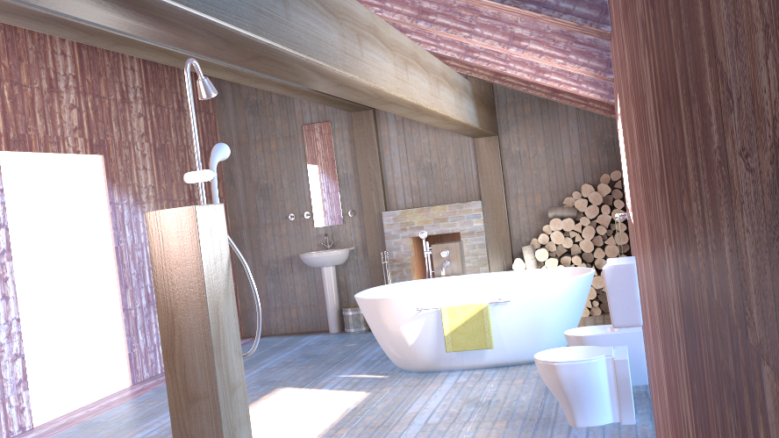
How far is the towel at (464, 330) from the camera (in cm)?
591.7
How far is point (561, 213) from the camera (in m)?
7.978
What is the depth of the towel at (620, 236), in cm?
573.8
